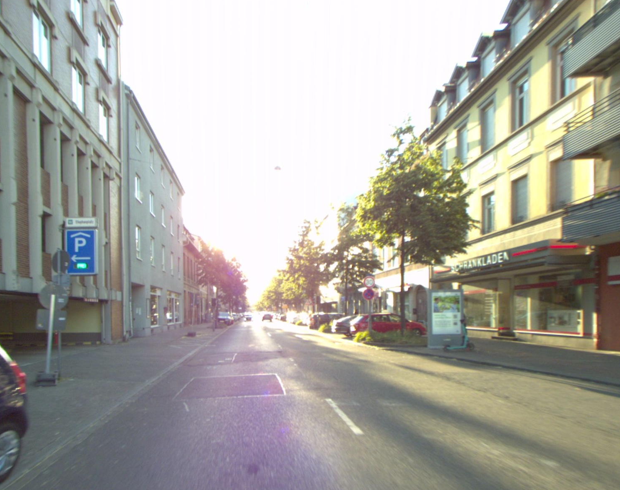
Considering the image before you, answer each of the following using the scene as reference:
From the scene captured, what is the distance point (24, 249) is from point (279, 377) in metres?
8.47

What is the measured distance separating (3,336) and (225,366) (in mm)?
11671

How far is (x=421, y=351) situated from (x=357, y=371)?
6.34 meters

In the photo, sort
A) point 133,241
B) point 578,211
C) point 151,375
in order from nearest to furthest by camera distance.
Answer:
point 151,375
point 578,211
point 133,241

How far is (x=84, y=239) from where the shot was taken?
1207 centimetres

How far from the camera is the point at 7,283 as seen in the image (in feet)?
29.7

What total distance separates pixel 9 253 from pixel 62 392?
4.55 metres

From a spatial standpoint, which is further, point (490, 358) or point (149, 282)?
point (149, 282)

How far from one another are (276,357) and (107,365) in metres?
5.92

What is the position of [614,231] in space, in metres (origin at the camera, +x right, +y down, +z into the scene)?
(8.82, -0.22, 13.34)

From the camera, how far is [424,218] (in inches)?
745

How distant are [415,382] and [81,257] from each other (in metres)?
10.9

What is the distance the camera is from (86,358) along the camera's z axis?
12305mm

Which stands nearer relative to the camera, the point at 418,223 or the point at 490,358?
the point at 490,358

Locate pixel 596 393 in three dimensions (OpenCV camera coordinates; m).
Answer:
(5.76, 3.11, 8.48)

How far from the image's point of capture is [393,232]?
63.4 ft

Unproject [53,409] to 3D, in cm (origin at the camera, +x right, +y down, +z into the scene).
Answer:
(-467, 292, 588)

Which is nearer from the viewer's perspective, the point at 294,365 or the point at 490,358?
the point at 294,365

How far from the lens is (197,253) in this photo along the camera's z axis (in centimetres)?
4497

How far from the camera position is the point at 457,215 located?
18925 mm

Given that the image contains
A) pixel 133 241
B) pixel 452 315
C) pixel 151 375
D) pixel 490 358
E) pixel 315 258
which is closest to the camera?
pixel 151 375

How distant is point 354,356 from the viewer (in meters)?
14.2

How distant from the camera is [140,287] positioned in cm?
2204
